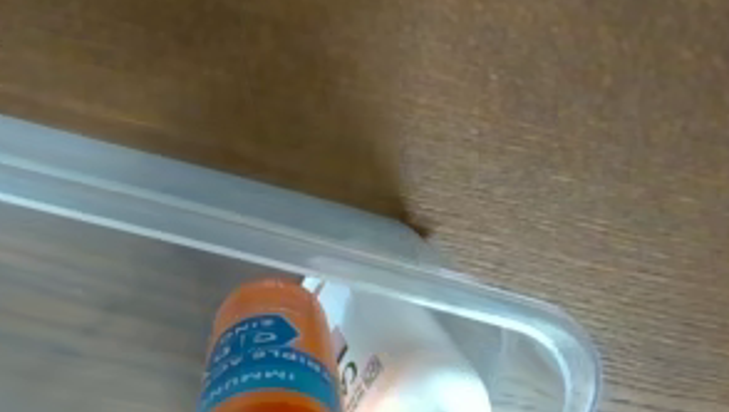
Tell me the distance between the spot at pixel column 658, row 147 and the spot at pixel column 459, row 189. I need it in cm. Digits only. 6.6
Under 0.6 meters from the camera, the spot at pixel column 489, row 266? yes
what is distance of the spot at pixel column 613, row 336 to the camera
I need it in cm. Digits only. 29.8
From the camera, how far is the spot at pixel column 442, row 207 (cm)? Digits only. 27.3
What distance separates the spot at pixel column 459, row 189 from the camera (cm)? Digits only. 27.3
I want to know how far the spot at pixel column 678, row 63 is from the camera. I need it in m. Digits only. 0.276
